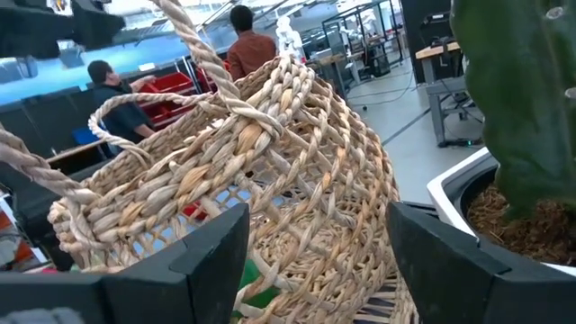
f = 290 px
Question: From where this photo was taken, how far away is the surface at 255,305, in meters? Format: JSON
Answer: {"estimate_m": 0.180}

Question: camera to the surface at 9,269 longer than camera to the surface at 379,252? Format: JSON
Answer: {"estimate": true}

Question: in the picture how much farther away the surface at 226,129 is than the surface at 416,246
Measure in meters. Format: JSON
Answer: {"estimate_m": 0.081}

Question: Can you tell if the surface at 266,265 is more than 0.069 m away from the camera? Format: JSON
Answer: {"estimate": true}

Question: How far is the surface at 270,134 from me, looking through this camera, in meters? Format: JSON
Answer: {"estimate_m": 0.167}

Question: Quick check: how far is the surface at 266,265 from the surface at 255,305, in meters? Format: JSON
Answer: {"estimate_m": 0.032}

